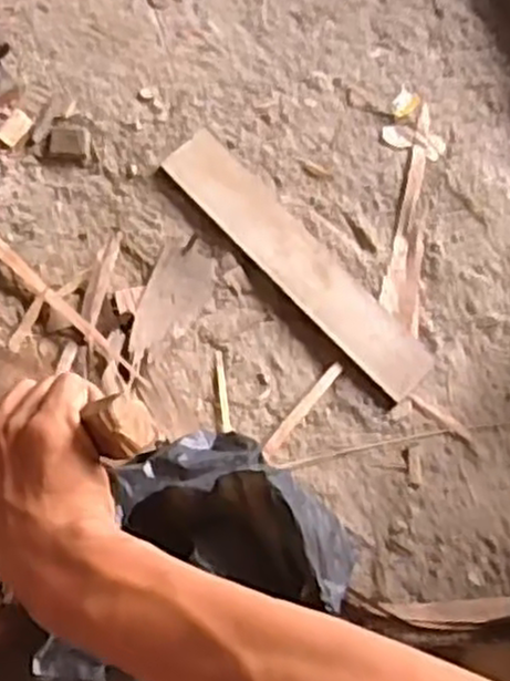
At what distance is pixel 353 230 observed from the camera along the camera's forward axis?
719mm

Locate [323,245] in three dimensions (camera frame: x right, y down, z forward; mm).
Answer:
(53, -74, 699)

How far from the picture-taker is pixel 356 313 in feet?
2.26

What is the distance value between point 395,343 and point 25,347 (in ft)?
0.95

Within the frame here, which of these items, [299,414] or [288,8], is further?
[288,8]

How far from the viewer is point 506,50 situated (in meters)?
0.78

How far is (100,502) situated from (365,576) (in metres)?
0.31

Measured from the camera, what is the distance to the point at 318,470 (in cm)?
65.2

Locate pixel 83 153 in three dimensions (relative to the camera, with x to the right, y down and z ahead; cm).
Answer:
(-13.7, -14.7, 67.7)

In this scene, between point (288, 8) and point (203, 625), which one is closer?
point (203, 625)

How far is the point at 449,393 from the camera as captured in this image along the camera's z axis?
695 millimetres

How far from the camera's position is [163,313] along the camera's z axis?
651 mm

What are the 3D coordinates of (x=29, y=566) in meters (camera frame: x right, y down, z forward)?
(-0.104, 0.104, 0.369)

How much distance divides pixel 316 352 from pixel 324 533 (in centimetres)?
17.7

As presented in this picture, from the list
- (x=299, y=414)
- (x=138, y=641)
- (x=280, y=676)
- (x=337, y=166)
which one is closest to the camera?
(x=280, y=676)

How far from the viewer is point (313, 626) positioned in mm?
311

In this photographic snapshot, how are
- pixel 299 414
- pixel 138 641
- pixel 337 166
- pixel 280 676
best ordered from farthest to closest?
pixel 337 166, pixel 299 414, pixel 138 641, pixel 280 676

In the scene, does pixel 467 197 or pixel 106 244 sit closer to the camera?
pixel 106 244

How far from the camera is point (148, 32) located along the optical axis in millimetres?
722

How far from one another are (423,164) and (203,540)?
14.83 inches

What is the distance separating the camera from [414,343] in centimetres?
69.6

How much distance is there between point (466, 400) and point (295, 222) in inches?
7.75

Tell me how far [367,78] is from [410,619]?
0.45 m
